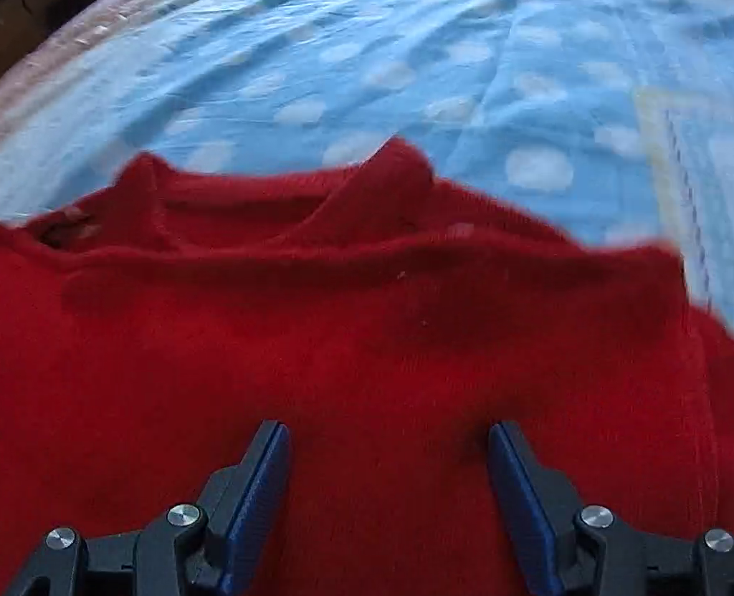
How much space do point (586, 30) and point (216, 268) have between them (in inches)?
12.21

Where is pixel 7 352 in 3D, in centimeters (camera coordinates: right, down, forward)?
(-17.9, 2.5, 16.4)

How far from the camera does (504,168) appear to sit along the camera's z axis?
0.191m

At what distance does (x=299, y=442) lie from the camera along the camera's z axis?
12.8 centimetres

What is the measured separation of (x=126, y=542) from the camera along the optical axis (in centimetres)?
7.0

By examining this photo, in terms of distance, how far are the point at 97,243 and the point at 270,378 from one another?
5.64 inches

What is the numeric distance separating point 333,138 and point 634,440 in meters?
0.196

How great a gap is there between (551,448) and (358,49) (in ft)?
0.907

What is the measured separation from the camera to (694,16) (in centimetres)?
28.1

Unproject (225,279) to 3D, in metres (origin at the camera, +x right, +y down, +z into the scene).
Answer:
(-0.056, -0.007, 0.167)

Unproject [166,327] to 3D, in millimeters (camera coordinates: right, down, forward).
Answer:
(-78, 11, 160)

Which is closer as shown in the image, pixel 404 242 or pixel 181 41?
pixel 404 242

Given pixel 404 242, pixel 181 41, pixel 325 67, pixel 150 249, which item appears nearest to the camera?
pixel 404 242

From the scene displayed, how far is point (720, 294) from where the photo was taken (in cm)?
14.3

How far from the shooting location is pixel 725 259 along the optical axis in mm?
150

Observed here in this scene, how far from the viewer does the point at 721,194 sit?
0.168 meters

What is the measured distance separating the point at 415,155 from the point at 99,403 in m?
0.166

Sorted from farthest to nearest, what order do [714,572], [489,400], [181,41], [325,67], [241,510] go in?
[181,41] > [325,67] > [489,400] > [241,510] > [714,572]

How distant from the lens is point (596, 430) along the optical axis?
11.1 centimetres

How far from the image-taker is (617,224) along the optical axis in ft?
0.548

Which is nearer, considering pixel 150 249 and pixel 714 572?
pixel 714 572

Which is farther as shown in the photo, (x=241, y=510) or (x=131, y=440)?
(x=131, y=440)

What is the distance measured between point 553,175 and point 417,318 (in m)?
0.103
